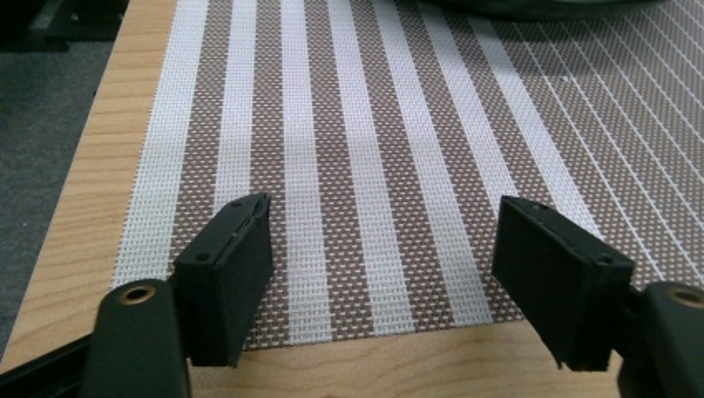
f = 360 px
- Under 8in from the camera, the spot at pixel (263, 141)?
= yes
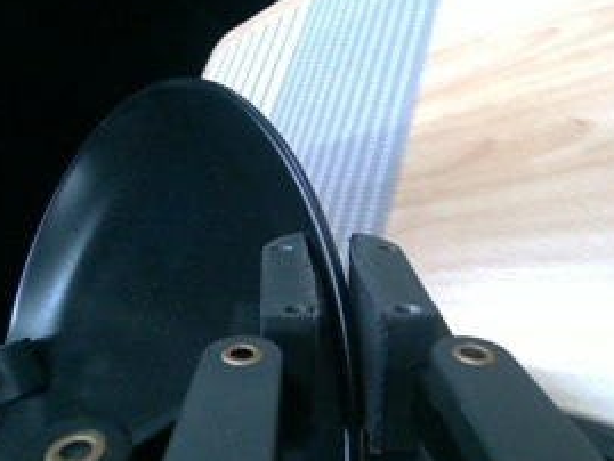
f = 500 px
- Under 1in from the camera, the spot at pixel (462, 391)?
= no
